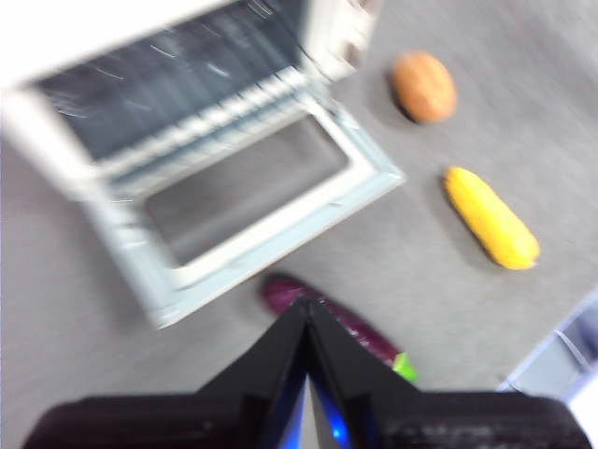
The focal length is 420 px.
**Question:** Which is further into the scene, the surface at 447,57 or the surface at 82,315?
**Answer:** surface at 447,57

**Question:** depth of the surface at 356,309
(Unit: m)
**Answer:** 0.452

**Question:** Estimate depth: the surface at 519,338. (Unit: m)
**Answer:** 0.461

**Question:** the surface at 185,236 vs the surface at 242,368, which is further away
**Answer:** surface at 185,236

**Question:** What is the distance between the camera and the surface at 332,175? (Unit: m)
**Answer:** 0.504

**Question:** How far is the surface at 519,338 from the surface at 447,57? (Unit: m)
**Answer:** 0.377

